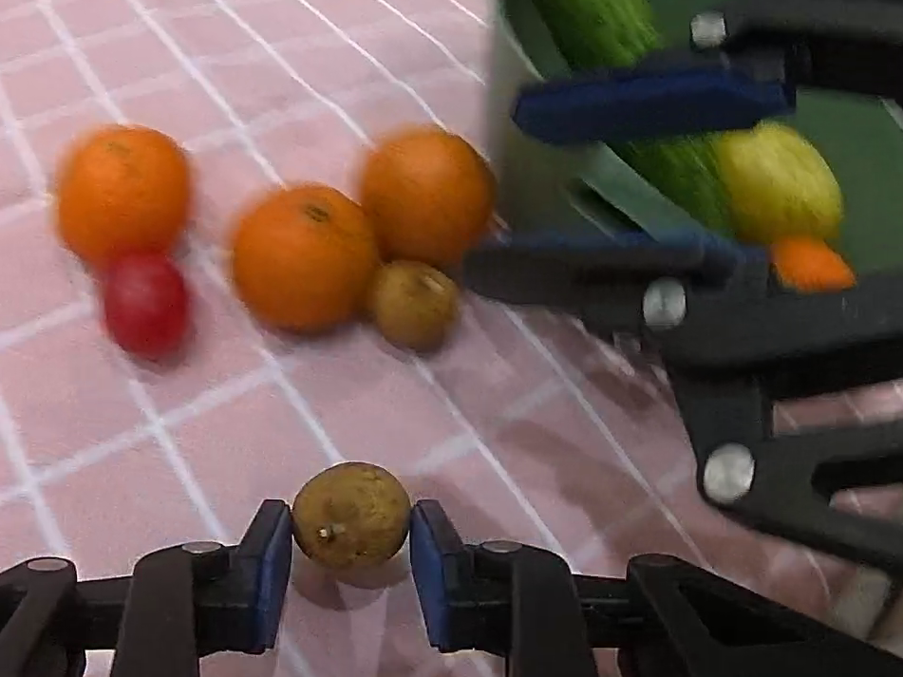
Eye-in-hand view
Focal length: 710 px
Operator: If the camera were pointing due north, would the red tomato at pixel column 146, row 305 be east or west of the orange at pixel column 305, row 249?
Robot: West
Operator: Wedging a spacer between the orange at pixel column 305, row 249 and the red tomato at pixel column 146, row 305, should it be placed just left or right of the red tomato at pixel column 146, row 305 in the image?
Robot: Right
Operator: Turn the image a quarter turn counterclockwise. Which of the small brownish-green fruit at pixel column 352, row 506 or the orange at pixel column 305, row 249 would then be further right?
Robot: The small brownish-green fruit
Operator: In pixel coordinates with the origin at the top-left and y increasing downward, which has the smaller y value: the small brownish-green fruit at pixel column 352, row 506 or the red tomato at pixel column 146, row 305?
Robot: The red tomato
